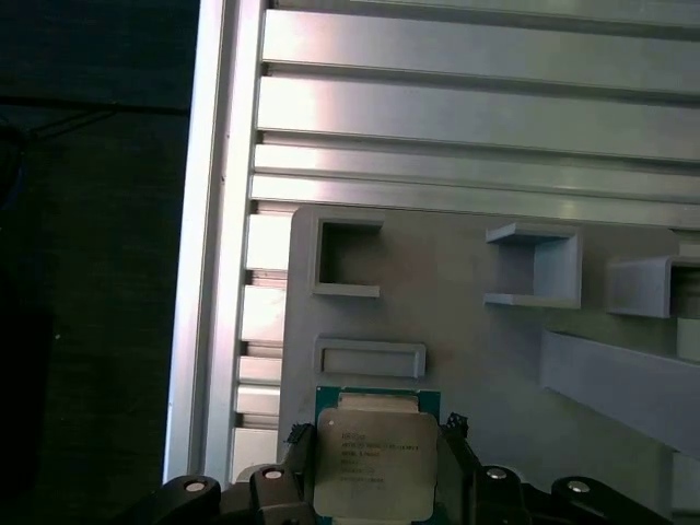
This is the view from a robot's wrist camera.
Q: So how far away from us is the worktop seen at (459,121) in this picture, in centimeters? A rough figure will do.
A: roughly 25 centimetres
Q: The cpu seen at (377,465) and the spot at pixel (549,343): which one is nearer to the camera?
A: the cpu seen at (377,465)
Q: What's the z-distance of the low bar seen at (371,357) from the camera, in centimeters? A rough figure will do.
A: roughly 23 centimetres
